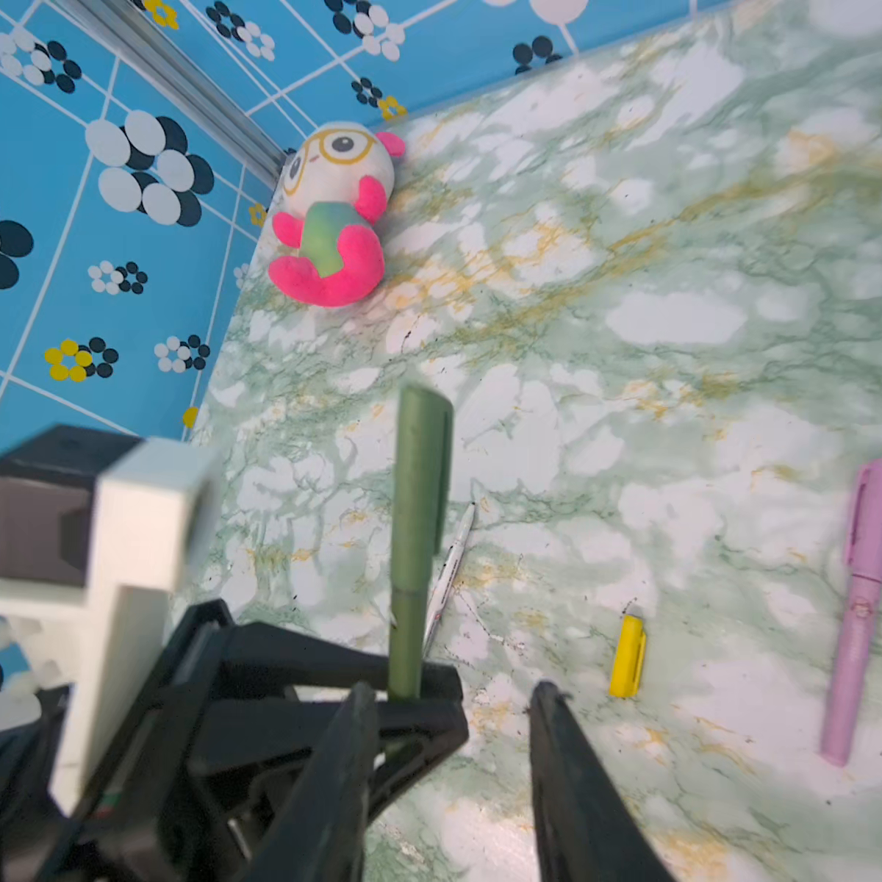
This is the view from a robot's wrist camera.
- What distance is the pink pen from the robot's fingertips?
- Roughly 0.233m
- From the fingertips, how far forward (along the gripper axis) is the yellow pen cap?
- Roughly 0.128m
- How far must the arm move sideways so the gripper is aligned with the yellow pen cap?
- Right: 0.101m
